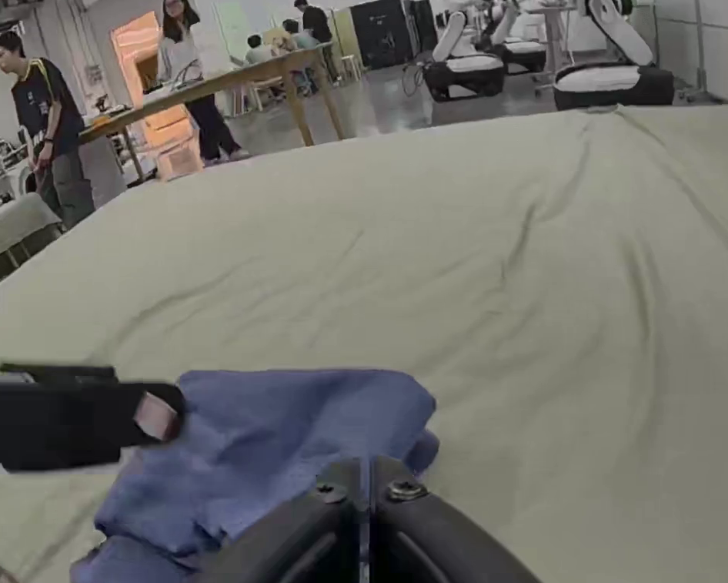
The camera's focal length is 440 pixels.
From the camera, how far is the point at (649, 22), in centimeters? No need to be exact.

Approx. 281 centimeters

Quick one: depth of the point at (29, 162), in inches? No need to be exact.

Approx. 81 inches

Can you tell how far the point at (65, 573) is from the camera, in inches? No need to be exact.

Approx. 9 inches

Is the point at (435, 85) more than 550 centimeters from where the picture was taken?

No

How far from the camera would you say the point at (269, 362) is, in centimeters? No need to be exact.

Approx. 40 centimeters

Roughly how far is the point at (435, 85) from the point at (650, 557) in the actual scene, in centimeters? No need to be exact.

Approx. 388 centimeters

